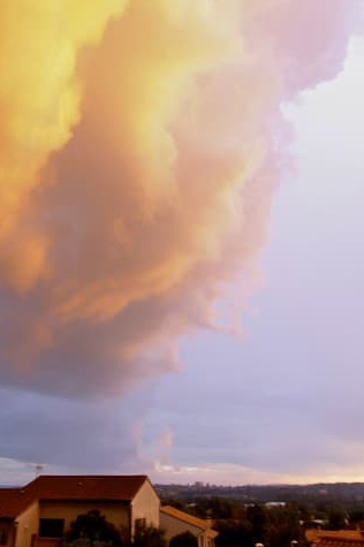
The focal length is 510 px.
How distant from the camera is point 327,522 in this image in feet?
276

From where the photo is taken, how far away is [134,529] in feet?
132

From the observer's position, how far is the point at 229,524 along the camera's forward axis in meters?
69.3

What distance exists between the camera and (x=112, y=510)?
138 ft

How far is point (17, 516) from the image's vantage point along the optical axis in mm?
39785

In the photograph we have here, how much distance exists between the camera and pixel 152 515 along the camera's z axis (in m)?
47.0

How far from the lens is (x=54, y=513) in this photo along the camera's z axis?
142 feet

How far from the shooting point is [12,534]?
39277 mm

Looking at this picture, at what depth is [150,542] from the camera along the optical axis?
37.3 meters

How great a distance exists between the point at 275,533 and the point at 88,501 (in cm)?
2563

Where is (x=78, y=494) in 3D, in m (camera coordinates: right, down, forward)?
(-8.75, 18.29, 44.32)

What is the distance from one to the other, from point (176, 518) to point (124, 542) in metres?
11.3

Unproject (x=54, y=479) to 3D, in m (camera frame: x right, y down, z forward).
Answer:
(-12.24, 19.38, 50.04)

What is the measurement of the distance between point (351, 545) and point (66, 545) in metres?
17.4

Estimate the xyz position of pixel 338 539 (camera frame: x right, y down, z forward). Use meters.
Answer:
(6.36, 10.86, 22.98)
